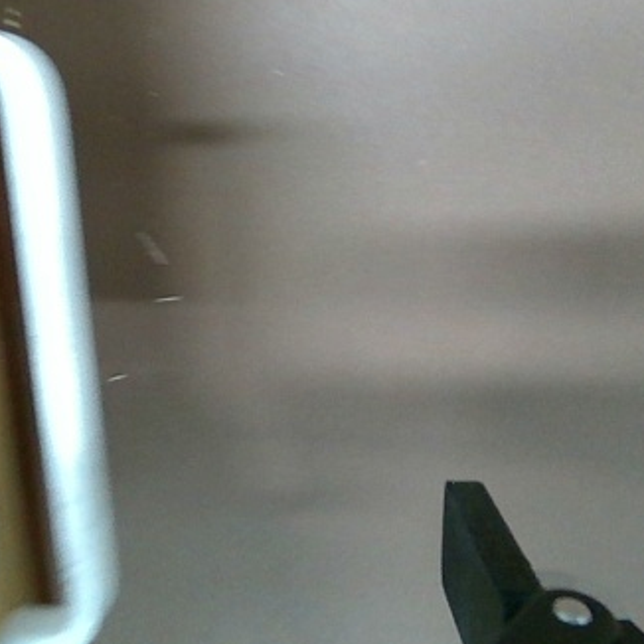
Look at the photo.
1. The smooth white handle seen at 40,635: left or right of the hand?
Left, as far as I can tell.
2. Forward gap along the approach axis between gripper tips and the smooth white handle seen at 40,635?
About 3.0 cm.
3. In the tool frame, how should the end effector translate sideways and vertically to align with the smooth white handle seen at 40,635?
Move the gripper 4.9 cm left and 5.2 cm down.
